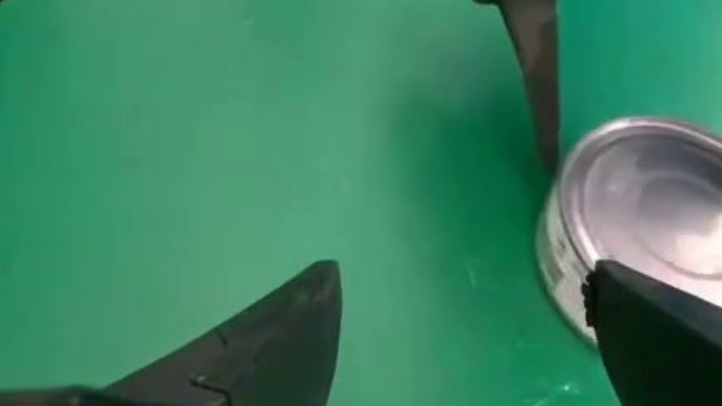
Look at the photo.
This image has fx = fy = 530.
[INFO] farther-by the point at (x=721, y=43) vs the can at (x=689, y=237): 102 mm
[INFO] the point at (x=499, y=30) distance to camera: 254 mm
[INFO] the point at (x=615, y=318) camera range: 89 mm
[INFO] sensor-to-point at (x=106, y=234) distance: 183 mm
